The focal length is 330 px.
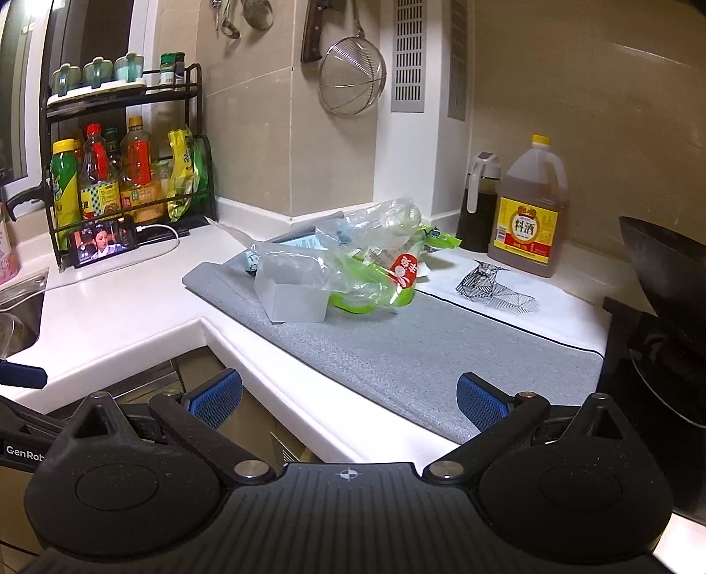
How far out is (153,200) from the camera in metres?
0.628

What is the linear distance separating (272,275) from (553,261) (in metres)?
0.502

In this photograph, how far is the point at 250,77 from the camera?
1.751 feet

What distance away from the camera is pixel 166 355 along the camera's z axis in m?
0.359

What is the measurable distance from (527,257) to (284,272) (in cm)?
45.1

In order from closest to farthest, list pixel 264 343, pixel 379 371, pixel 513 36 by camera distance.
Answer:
pixel 379 371
pixel 264 343
pixel 513 36

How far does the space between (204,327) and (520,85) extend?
0.733m

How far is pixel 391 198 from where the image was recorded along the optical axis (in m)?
0.687

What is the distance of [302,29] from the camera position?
42.8 cm

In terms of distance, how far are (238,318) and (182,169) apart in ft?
1.571

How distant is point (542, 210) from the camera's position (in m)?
0.500

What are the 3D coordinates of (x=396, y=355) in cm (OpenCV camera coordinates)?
(4.5, 5.8, 31.9)

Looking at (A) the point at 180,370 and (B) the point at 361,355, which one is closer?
(B) the point at 361,355

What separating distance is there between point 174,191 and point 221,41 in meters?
0.384

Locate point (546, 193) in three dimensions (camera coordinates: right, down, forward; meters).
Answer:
(0.346, -0.180, 0.493)

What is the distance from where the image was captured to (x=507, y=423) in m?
0.072

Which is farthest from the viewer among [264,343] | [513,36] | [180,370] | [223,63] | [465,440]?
[223,63]

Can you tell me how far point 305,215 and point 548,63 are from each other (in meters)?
0.601

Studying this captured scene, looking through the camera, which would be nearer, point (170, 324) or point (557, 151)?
point (170, 324)

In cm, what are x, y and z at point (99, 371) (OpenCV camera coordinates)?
(-29.0, 8.8, 29.4)

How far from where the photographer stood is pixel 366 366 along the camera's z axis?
291mm

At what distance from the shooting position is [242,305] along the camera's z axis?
1.223 ft

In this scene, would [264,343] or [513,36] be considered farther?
[513,36]
